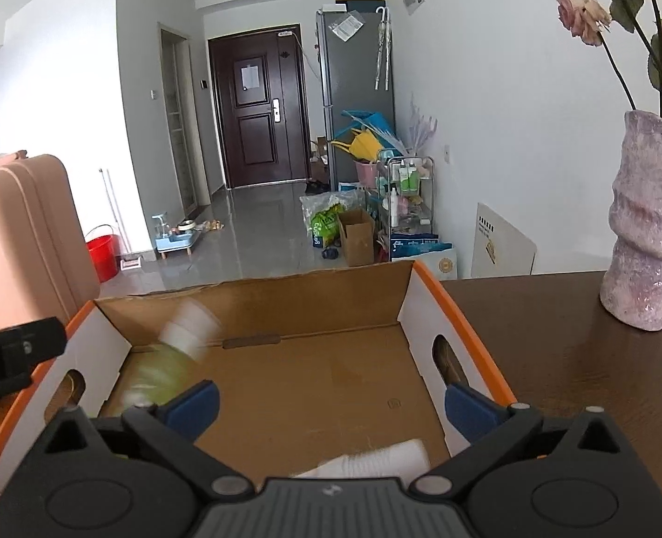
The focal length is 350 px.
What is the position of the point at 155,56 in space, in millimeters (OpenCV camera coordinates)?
(-1563, -1965, 2405)

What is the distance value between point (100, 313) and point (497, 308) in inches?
16.69

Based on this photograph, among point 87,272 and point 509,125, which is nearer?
point 87,272

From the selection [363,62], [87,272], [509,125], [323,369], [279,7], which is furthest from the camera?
[279,7]

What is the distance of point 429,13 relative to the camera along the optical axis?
1.390m

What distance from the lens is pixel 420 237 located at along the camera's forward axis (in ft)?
5.886

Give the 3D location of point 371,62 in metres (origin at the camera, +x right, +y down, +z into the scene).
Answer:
(0.313, -1.645, 2.378)

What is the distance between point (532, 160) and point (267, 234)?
2279 millimetres

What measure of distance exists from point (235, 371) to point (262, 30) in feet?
15.052

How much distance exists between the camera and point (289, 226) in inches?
117.49

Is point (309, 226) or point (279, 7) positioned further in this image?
point (279, 7)

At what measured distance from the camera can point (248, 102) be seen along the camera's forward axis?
402.2cm

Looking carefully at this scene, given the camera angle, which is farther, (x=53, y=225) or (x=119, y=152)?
(x=119, y=152)

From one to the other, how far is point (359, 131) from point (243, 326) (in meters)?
2.326

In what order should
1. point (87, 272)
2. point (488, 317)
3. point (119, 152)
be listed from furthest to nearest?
1. point (119, 152)
2. point (87, 272)
3. point (488, 317)

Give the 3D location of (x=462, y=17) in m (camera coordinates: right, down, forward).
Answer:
(0.525, -1.050, 1.069)

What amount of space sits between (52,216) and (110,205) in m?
2.519

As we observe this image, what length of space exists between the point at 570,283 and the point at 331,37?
266.0 centimetres

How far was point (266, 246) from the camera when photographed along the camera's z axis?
8.628 feet

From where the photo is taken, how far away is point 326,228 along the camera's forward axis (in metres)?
2.365

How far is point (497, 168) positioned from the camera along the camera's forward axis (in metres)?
1.081

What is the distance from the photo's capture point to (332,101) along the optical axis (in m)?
2.549

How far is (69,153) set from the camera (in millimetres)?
2068
